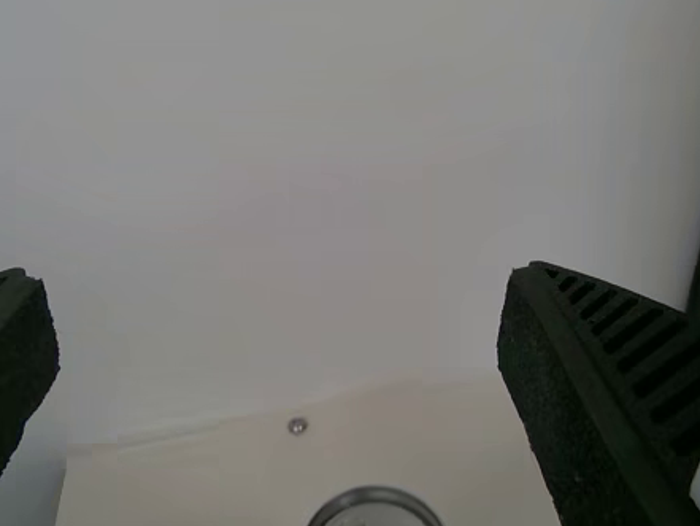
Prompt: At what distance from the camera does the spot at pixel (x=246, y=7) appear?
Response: 31 cm

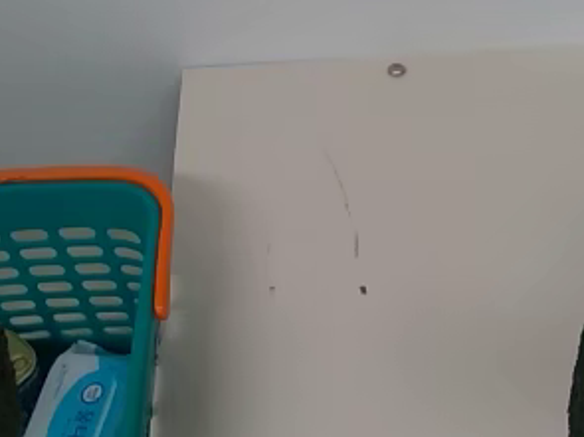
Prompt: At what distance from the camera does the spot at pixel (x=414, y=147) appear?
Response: 56 cm

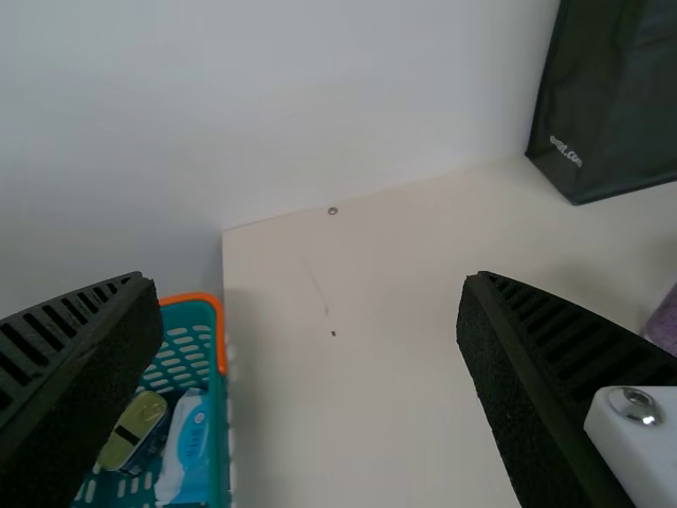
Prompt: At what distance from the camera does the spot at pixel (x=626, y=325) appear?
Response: 43 cm

